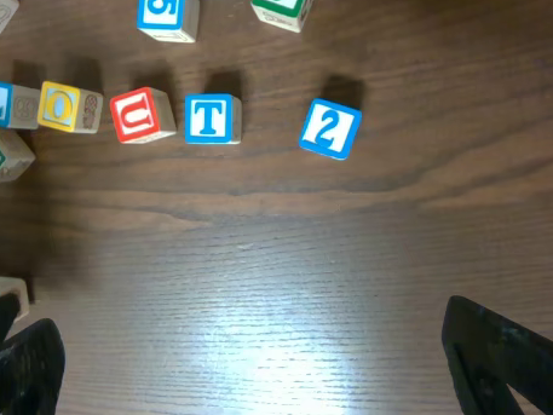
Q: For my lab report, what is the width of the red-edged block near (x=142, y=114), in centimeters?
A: 3.8 centimeters
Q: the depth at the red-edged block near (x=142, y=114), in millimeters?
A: 253 millimeters
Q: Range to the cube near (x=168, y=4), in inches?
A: 9.5 inches
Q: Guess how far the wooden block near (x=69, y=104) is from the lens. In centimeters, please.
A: 26.4 centimeters
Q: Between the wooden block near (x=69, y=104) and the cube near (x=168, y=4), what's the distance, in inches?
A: 3.7 inches
